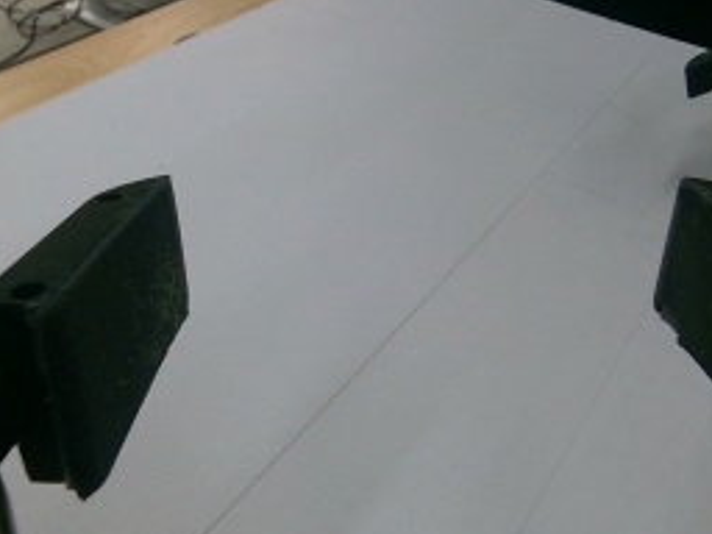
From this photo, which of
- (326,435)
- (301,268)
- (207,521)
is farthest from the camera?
(301,268)

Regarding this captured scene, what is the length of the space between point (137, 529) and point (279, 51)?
0.369 meters

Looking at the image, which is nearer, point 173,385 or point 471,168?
point 173,385

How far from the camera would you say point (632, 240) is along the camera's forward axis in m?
0.338

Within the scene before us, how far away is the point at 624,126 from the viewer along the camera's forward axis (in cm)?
41.9

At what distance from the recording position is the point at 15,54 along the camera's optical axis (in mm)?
1844

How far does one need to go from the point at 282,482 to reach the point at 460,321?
0.114 meters

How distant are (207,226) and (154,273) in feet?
0.820

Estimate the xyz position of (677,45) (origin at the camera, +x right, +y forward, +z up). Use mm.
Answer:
(280, 510, 193)

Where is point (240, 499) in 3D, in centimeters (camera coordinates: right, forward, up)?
(-4.3, 23.1, -8.8)

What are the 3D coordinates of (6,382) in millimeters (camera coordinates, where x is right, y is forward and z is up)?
(-41, 72, -13)

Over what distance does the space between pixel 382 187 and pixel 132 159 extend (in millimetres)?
155

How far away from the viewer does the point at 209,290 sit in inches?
11.97

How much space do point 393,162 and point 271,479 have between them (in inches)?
8.52

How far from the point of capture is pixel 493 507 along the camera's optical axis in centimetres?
23.0

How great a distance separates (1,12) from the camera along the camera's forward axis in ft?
6.673

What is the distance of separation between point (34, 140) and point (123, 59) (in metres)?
0.148

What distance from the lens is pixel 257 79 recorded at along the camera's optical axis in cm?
44.7

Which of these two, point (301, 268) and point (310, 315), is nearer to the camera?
point (310, 315)

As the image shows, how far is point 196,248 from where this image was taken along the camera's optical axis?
325mm

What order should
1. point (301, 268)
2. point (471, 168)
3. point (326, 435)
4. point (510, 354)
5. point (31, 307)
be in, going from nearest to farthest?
point (31, 307) → point (326, 435) → point (510, 354) → point (301, 268) → point (471, 168)

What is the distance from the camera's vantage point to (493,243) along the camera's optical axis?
1.091ft

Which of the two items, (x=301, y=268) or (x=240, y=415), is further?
(x=301, y=268)
